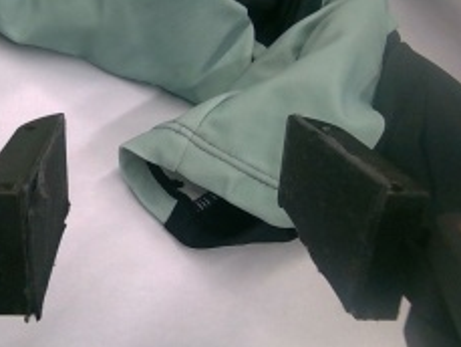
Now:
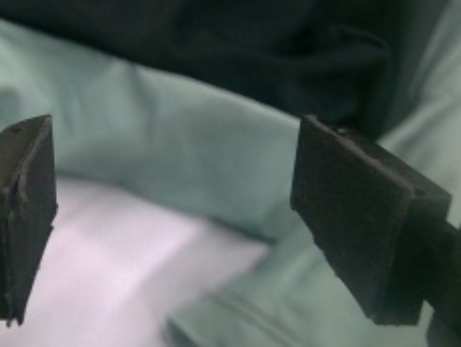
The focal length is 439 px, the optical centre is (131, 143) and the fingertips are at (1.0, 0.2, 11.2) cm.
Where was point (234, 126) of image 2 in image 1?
out of view
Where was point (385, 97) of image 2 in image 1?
out of view
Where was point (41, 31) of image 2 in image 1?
out of view
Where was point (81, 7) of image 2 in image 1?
out of view
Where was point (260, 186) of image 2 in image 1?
[192, 50]
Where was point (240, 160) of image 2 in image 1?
[173, 25]
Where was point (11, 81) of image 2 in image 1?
out of view
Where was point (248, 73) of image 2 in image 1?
out of view
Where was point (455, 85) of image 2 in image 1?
out of view
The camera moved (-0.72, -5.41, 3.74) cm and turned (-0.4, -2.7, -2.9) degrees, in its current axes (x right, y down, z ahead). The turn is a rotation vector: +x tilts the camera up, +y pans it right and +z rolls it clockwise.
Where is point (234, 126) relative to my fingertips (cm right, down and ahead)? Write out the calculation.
In image 1: out of view, so can't triangulate
Estimated depth: about 13.5 cm
Right of the camera = (x - centre x) * depth / focal length = (234 - 131) * 13.5 / 439 = 3.2 cm
Down from the camera = (y - centre y) * depth / focal length = (126 - 143) * 13.5 / 439 = -0.5 cm
Offset = (right, down, depth) - fingertips = (3.2, -0.5, 13.5) - (1.0, 0.2, 11.2) = (2.2, -0.7, 2.3) cm
Would the fingertips close on that exact spot? no
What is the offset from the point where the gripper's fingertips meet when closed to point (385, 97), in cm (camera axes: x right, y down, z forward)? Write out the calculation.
In image 1: out of view, so can't triangulate
Estimated depth: about 16.3 cm
Right of the camera = (x - centre x) * depth / focal length = (385 - 131) * 16.3 / 439 = 9.4 cm
Down from the camera = (y - centre y) * depth / focal length = (97 - 143) * 16.3 / 439 = -1.7 cm
Offset = (right, down, depth) - fingertips = (9.4, -1.7, 16.3) - (1.0, 0.2, 11.2) = (8.4, -1.9, 5.1) cm
Would the fingertips close on that exact spot? no
